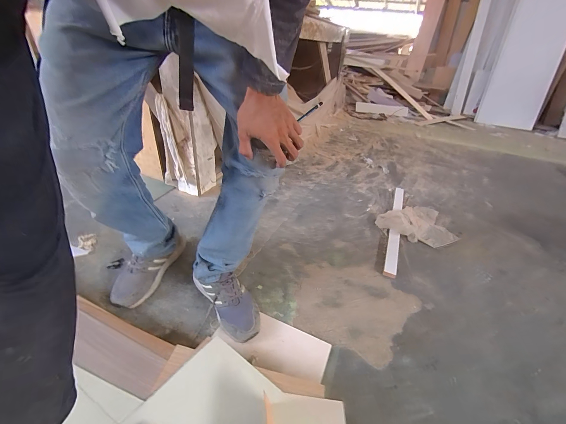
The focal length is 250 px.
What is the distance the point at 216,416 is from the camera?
1.516 ft

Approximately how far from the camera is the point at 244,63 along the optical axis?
1.401 feet

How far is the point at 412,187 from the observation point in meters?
1.403

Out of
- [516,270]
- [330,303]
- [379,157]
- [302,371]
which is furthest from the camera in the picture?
[379,157]

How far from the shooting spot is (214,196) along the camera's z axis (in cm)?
120.1

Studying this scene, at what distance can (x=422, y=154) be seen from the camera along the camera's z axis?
1.821 m

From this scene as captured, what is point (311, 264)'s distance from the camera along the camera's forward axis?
883mm

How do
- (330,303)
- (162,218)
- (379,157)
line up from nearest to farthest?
(162,218), (330,303), (379,157)

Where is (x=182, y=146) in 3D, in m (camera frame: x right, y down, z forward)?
(-0.417, -0.272, 1.035)

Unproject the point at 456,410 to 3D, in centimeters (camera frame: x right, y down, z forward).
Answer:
(37.9, 43.3, 54.7)

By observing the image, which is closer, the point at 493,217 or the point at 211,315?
the point at 211,315

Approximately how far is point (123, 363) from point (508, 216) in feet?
5.370

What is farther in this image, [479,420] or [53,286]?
[479,420]

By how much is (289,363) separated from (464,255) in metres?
0.799

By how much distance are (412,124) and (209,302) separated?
2.632 meters

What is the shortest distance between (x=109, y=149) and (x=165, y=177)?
721mm

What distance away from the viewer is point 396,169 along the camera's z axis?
160.9cm

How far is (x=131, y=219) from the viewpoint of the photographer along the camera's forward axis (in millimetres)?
587

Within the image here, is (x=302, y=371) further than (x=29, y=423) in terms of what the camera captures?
Yes

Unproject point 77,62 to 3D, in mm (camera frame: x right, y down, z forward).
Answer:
(-310, -225, 377)

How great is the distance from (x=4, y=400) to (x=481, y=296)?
108.1 centimetres

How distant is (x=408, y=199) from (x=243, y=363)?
112.1 centimetres

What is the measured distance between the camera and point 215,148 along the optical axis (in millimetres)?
1170
